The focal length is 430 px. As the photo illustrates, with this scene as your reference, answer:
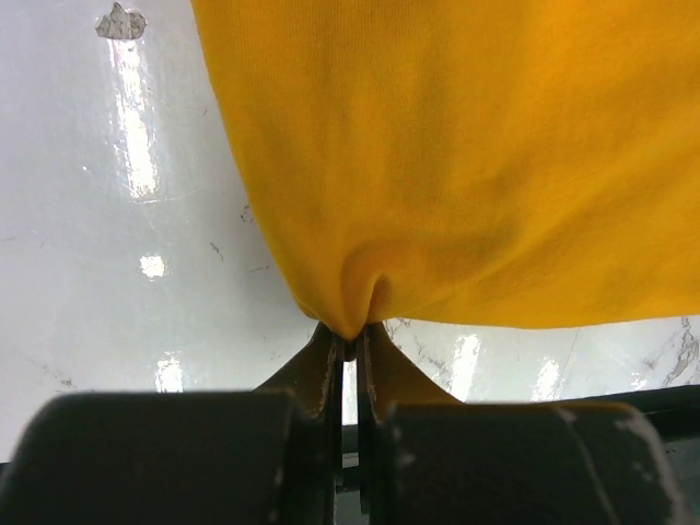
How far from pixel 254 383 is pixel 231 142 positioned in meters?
0.087

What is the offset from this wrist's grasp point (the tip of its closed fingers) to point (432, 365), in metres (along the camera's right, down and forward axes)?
(0.032, 0.023, 0.024)

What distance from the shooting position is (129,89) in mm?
108

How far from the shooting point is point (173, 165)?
0.387 ft

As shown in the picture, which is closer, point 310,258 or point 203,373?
point 310,258

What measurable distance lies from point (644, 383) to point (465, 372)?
0.348 feet

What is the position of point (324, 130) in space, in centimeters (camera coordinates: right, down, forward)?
(-0.9, -3.7, 11.9)

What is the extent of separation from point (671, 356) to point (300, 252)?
7.72 inches

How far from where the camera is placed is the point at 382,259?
0.134 m

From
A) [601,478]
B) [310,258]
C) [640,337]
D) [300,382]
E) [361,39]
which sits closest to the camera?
[601,478]

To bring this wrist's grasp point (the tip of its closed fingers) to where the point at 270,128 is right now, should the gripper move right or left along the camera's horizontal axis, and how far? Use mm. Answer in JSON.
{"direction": "left", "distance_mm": 21}

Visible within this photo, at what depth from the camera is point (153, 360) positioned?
143 millimetres

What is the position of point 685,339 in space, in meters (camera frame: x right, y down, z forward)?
(0.160, 0.037, 0.206)

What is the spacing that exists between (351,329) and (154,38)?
0.089 m

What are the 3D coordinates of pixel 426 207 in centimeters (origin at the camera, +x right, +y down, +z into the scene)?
(2.1, -1.7, 13.2)

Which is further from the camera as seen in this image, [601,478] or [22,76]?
[22,76]

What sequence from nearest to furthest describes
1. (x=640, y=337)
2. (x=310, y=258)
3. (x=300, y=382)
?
(x=300, y=382), (x=310, y=258), (x=640, y=337)

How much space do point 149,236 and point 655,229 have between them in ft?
0.547

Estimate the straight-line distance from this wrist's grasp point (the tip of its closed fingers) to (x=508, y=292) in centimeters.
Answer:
5.6

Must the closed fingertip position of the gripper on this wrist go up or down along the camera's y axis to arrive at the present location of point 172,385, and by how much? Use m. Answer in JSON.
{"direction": "down", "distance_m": 0.024}

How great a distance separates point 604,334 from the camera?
190 mm

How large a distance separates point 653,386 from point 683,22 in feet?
0.568

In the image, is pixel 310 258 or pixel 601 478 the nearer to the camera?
pixel 601 478

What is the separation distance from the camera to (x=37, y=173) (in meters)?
0.111

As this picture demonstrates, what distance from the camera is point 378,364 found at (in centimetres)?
9.3

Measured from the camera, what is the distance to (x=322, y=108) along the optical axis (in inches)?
4.57

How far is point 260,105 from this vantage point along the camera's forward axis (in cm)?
11.3
